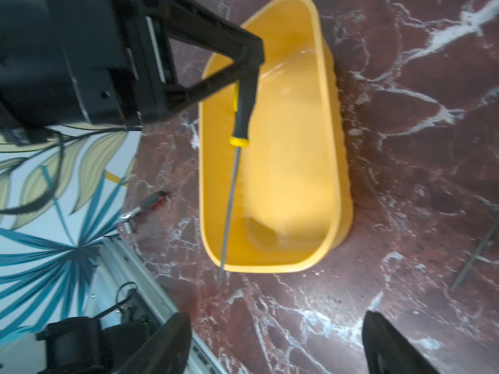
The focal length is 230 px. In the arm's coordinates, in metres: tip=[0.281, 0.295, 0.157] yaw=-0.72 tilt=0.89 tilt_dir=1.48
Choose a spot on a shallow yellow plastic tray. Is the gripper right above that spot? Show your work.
Shallow yellow plastic tray: at (293, 202)
Where the gripper would land: (371, 281)
Offset right in the image: about -0.079 m
Offset up in the image: about 0.075 m
Image right, in the arm's axes = (cos(yaw), sin(yaw)) = (cos(-0.72), sin(-0.72)) = (0.752, -0.659)
Image up, in the arm's axes = (-sin(yaw), cos(yaw)) = (0.659, 0.752)
Move = offset right * image right + offset up * image up = -0.079 * (0.752, -0.659) + 0.075 * (0.659, 0.752) = (-0.010, 0.108) m
Target = tip + move = (0.281, 0.295) + (-0.010, 0.108) = (0.271, 0.403) m
Distance to move = sqrt((-0.010)^2 + 0.108^2) = 0.108 m
Lined up (within 0.02 m)? 0.108 >= 0.02, so no
